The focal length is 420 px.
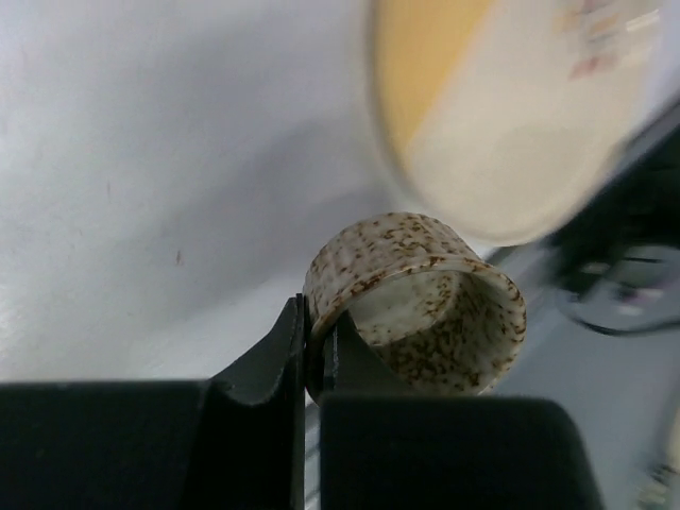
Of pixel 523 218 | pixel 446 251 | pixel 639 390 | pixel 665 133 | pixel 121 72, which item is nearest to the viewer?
pixel 446 251

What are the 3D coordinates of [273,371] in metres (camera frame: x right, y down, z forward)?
(-0.013, 0.023, 0.083)

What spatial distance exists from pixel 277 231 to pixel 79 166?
8.0 centimetres

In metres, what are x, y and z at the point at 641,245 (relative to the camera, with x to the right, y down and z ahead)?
(0.246, -0.010, 0.334)

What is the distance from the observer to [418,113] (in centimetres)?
20.1

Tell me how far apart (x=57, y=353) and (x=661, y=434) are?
0.688 m

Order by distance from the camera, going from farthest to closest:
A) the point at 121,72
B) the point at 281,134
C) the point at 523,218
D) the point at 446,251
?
the point at 523,218
the point at 281,134
the point at 121,72
the point at 446,251

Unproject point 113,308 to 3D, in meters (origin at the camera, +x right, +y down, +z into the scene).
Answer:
(-0.089, 0.020, 0.163)

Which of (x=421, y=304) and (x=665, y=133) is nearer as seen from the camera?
(x=421, y=304)

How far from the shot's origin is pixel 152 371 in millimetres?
178

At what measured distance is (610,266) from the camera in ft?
1.083

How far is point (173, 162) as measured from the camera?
0.158m

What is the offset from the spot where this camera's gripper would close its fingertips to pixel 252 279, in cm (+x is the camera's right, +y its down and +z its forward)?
(-3.3, -0.8, 4.0)

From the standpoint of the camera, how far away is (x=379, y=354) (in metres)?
0.169

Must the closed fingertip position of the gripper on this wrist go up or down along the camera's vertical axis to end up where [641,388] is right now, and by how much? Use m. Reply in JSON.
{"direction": "down", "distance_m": 0.129}

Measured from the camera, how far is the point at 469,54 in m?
0.205

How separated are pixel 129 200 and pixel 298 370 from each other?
0.109 m

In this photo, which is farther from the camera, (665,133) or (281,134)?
(665,133)

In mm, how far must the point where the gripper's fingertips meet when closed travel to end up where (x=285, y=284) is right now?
52

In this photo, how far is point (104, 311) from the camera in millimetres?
161

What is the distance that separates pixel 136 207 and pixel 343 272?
8.8cm

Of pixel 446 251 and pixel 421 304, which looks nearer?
pixel 446 251

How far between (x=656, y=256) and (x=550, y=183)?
0.194 meters

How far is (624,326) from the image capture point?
1.279 ft

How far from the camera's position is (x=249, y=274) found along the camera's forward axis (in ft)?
0.614

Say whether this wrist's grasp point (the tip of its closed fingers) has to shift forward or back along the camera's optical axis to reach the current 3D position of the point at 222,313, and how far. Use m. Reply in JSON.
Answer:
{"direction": "forward", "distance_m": 0.037}

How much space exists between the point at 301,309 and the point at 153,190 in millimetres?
77
